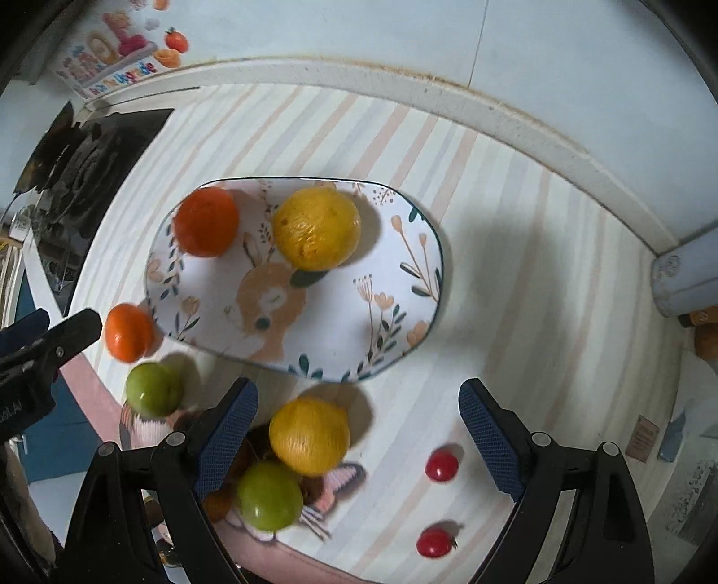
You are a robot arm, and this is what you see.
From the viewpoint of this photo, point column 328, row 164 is 0.252 m away.
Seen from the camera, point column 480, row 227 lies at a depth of 0.227 m.
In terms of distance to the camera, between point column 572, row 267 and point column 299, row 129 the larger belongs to point column 299, row 129.
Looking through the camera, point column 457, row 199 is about 0.234 m away.
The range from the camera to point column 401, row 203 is 0.209 m.
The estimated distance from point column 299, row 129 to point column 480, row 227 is 0.223 m.
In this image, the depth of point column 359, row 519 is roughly 0.193 m.
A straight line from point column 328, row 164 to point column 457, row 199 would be 0.131 m long.
